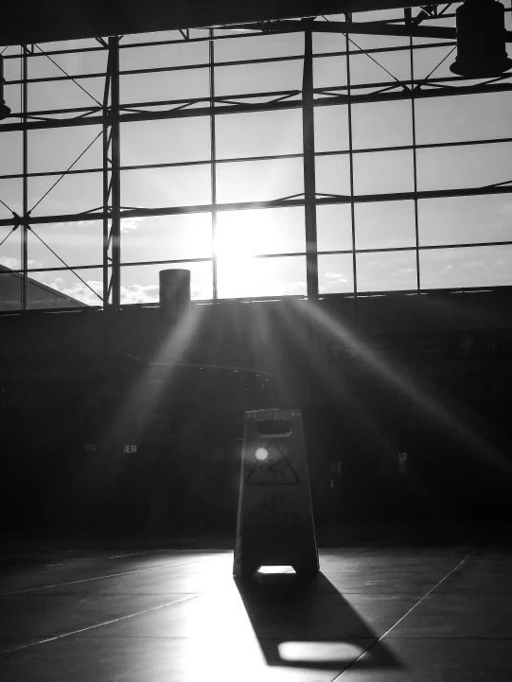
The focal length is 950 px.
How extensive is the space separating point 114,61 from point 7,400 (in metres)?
9.66

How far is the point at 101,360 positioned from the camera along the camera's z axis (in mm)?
24522

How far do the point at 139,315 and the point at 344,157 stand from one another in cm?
671

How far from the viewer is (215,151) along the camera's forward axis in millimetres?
25049

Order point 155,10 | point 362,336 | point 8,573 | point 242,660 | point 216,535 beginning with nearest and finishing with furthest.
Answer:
point 242,660 < point 155,10 < point 8,573 < point 216,535 < point 362,336

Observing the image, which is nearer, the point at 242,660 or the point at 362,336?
the point at 242,660

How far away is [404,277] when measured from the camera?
23.6 m

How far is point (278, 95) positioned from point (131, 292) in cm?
656

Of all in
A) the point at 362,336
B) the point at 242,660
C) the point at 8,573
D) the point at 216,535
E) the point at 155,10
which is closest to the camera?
the point at 242,660

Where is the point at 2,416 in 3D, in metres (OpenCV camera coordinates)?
(-6.41, 1.91, 24.01)

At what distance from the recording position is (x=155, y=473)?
24770 millimetres

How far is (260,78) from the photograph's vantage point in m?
25.3

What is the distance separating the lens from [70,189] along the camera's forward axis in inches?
1009

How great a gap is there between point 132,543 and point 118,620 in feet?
34.2

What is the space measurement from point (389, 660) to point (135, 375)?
19459mm

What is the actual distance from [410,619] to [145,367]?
17.9 m

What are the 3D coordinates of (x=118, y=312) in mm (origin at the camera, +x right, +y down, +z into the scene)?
(-3620, -749, 25052)

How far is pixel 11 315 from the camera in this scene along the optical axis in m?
25.7

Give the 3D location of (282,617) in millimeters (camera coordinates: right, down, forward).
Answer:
(184, 1918, 6590)

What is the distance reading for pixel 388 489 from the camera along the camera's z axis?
989 inches

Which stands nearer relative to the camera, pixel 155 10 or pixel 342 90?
pixel 155 10

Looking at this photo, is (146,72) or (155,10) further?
(146,72)

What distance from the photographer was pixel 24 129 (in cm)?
2607
